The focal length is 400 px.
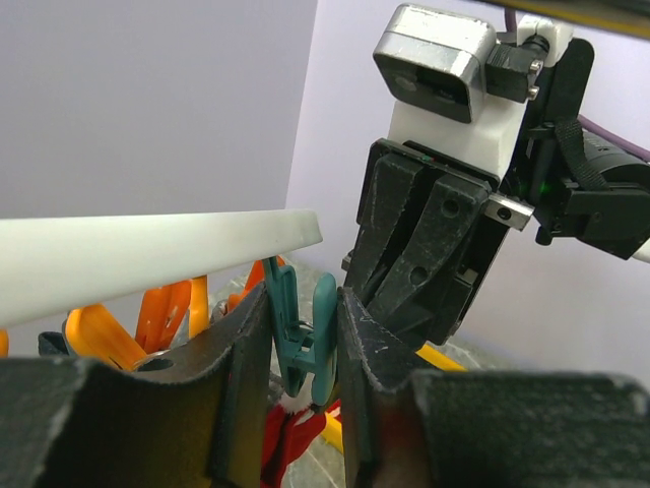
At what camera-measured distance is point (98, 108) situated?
1.469 feet

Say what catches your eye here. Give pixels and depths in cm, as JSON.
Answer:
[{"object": "teal clip", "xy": [305, 336], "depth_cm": 14.3}]

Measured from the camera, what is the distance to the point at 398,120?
0.193 meters

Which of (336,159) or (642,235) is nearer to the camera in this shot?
(642,235)

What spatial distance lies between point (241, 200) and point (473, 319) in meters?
0.536

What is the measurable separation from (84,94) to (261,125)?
345 mm

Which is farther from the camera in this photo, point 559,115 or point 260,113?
point 260,113

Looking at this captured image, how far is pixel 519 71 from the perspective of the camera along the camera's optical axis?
138mm

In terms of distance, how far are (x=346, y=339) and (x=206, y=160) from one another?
0.599 meters

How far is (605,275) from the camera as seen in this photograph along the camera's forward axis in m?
0.676

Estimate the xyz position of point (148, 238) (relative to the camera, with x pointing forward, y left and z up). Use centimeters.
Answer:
(8.0, 3.5, 0.2)

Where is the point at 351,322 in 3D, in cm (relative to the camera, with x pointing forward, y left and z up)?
(10.5, -0.7, -2.0)

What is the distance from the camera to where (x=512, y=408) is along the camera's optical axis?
0.105 feet

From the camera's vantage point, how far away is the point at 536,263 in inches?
28.47

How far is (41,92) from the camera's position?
39.0cm

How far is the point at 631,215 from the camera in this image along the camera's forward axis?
23.6 centimetres

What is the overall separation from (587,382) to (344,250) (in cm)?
88.3

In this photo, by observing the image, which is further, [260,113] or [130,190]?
[260,113]
